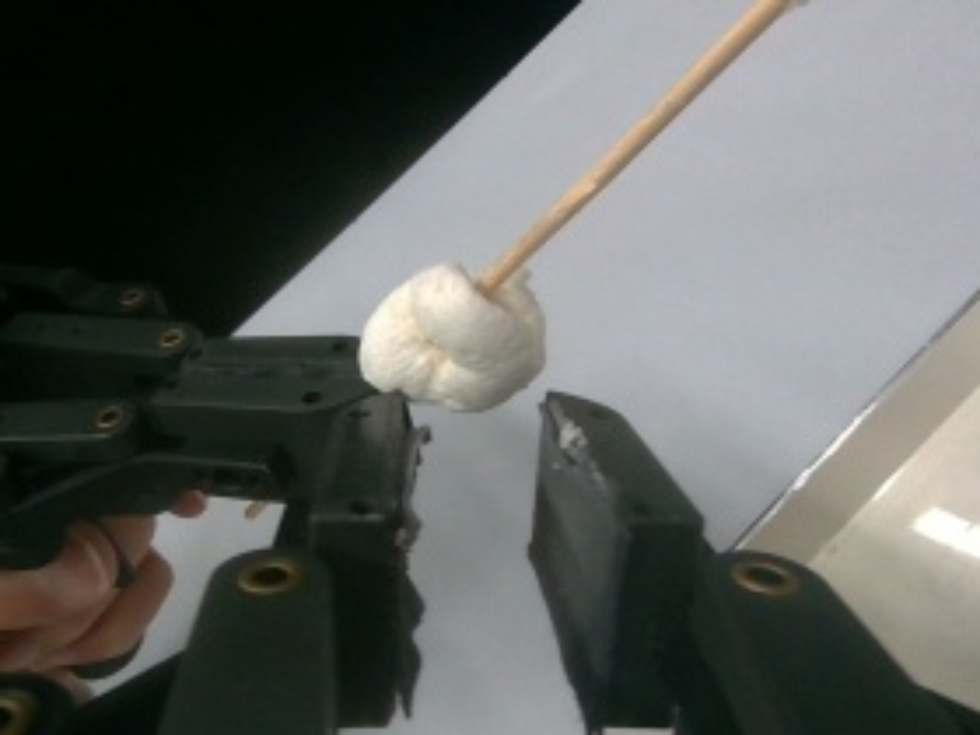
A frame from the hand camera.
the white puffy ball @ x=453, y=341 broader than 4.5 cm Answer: no
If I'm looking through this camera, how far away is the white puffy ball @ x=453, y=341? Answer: 11.3 cm
